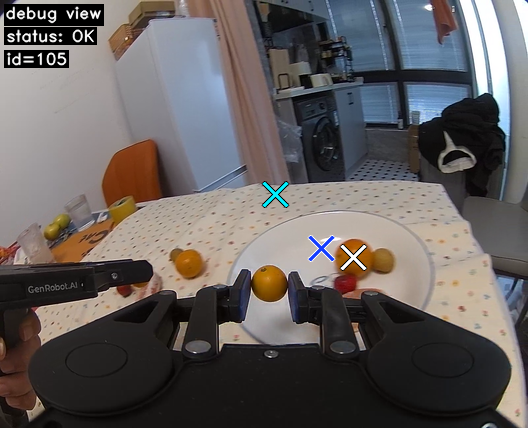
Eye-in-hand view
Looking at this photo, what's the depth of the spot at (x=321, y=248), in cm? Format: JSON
{"value_cm": 30.2}
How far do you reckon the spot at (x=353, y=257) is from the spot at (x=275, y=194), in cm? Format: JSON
{"value_cm": 29.6}
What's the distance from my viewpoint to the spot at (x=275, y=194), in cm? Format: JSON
{"value_cm": 50.8}
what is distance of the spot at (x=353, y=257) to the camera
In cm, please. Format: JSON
{"value_cm": 23.7}
